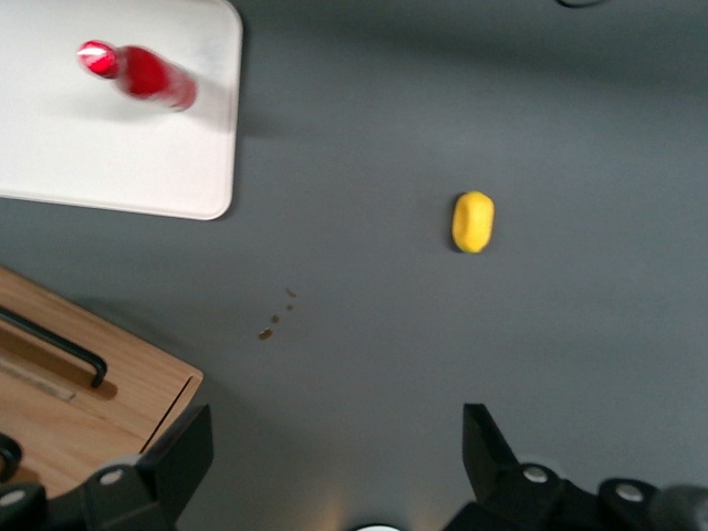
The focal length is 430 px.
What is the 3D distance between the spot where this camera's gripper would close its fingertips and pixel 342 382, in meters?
0.50

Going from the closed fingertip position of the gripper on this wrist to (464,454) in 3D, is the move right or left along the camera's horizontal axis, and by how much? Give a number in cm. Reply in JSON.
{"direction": "right", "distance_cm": 4.4}

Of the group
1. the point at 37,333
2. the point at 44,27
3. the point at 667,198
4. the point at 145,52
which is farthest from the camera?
the point at 667,198

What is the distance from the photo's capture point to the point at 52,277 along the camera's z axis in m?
0.57

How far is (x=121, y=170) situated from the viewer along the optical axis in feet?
1.78

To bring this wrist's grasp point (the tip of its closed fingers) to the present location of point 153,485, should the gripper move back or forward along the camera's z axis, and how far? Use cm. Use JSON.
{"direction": "back", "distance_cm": 4.9}

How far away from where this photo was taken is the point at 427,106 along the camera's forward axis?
1.804 feet

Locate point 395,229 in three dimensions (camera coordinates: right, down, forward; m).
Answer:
(0.050, -0.050, 0.588)

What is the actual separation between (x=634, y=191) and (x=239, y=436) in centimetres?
68.5

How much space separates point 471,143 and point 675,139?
0.29 metres

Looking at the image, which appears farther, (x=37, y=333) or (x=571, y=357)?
(x=571, y=357)

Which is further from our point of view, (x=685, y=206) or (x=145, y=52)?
(x=685, y=206)

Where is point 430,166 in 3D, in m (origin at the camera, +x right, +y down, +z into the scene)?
(0.096, -0.133, 0.570)

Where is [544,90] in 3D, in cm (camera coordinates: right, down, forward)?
(24.3, -23.1, 55.5)

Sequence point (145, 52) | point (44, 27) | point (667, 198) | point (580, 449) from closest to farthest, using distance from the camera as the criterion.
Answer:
1. point (145, 52)
2. point (44, 27)
3. point (667, 198)
4. point (580, 449)

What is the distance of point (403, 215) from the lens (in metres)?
0.58

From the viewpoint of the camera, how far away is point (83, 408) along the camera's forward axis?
446mm

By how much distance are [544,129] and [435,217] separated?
18.6 cm

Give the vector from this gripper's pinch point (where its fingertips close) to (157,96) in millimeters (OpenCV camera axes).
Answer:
(-197, -227, 279)

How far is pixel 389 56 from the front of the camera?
531mm

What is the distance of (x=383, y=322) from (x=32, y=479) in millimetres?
423

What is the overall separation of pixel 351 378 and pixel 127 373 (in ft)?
0.99

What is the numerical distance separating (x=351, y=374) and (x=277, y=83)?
0.42 m

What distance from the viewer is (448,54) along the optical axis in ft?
1.76

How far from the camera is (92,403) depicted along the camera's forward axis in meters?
0.46

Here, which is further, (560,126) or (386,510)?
(386,510)

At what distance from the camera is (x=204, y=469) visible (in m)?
0.14
